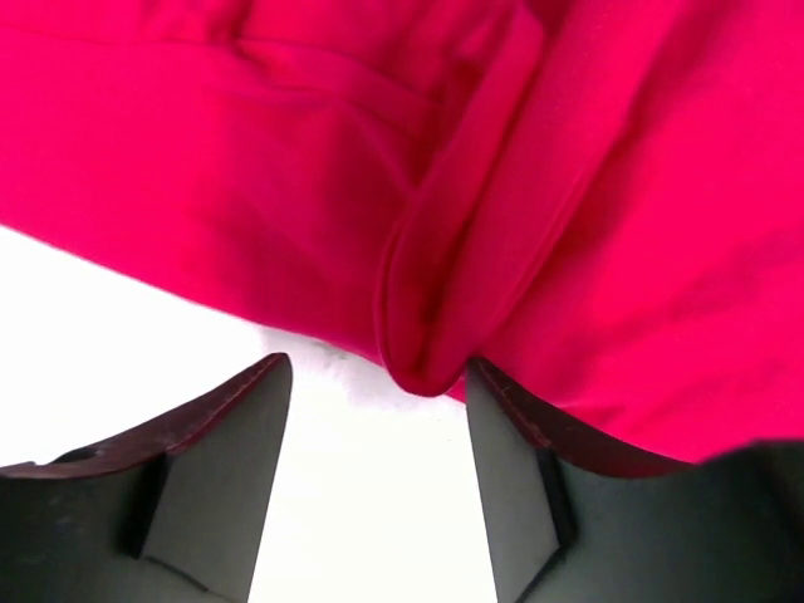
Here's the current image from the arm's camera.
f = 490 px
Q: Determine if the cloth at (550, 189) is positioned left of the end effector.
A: no
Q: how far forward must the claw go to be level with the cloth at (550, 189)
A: The approach depth from the fingertips to the cloth at (550, 189) is about 0.036 meters.
